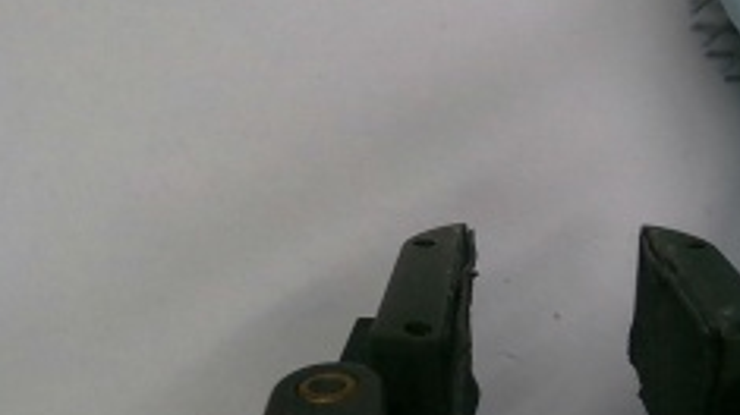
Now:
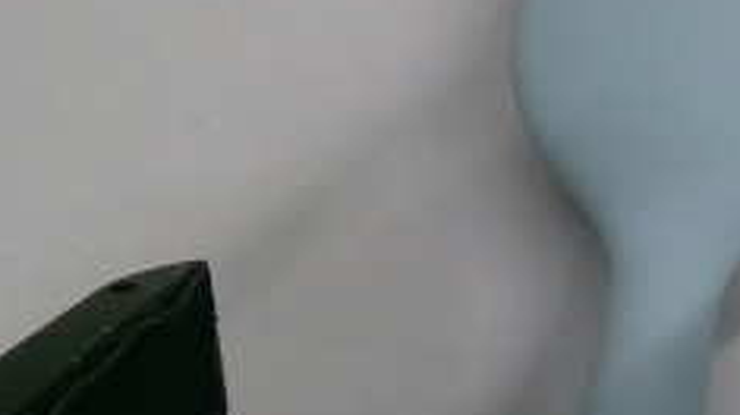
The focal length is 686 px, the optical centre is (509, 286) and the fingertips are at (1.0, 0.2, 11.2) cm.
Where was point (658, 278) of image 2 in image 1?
out of view
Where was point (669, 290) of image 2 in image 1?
out of view
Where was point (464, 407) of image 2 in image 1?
[600, 279]
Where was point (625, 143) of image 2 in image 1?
out of view
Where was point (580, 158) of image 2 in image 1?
out of view
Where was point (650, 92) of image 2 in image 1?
out of view
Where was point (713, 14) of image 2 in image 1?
out of view
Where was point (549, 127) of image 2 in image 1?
out of view
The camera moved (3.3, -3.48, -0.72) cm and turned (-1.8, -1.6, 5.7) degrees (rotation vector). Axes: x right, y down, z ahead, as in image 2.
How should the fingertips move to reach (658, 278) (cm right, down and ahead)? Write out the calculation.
Match in image 1: out of view, so can't triangulate
Depth by eye ≈ 12.3 cm
Right of the camera = (x - centre x) * depth / focal length = (658 - 509) * 12.3 / 686 = 2.7 cm
Down from the camera = (y - centre y) * depth / focal length = (278 - 286) * 12.3 / 686 = -0.1 cm
From the fingertips = (right, down, depth) - fingertips = (2.7, -0.1, 12.3) - (1.0, 0.2, 11.2) = (1.7, -0.3, 1.1) cm
Between the fingers? maybe
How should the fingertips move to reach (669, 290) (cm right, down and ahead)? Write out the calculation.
Match in image 1: out of view, so can't triangulate
Depth by eye ≈ 12.3 cm
Right of the camera = (x - centre x) * depth / focal length = (669 - 509) * 12.3 / 686 = 2.9 cm
Down from the camera = (y - centre y) * depth / focal length = (290 - 286) * 12.3 / 686 = 0.1 cm
From the fingertips = (right, down, depth) - fingertips = (2.9, 0.1, 12.3) - (1.0, 0.2, 11.2) = (1.9, -0.1, 1.1) cm
Between the fingers? maybe
